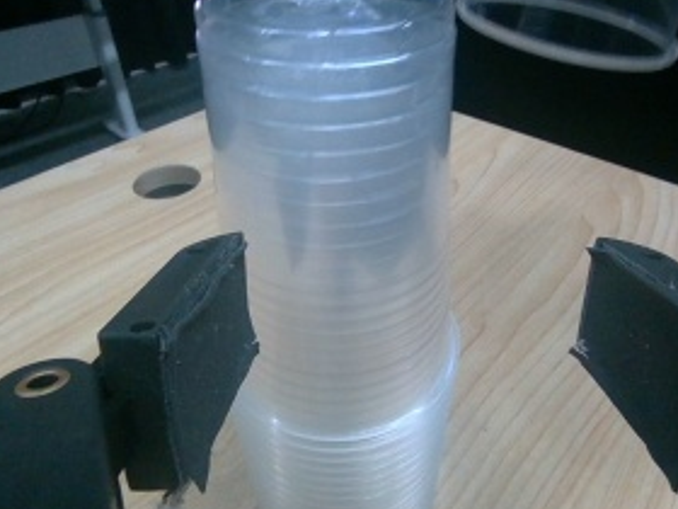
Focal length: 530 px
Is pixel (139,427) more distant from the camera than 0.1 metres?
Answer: nope
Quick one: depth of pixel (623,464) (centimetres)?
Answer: 21.8
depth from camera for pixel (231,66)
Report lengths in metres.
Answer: 0.094
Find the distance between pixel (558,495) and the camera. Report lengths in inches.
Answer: 8.2
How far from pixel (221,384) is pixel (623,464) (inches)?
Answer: 8.0
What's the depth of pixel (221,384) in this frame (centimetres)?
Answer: 8.8
